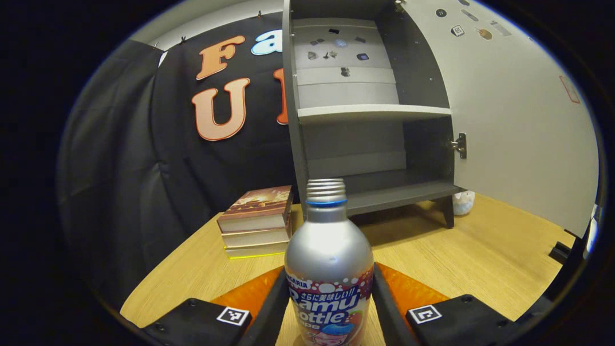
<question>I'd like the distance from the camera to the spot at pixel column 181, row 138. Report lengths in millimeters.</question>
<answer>Roughly 816 millimetres from the viewpoint.</answer>
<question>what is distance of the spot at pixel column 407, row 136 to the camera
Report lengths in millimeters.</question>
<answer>Somewhere near 558 millimetres.</answer>
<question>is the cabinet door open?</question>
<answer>yes, it's open</answer>
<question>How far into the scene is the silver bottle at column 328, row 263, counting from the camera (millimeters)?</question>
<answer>About 92 millimetres.</answer>
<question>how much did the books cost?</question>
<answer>i can't tell what the books cost from a photo.</answer>
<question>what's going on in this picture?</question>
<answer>a gripper is at a silver bottle with a colorful label on a wooden table, with a stack of books and an open grey cabinet behind it.</answer>
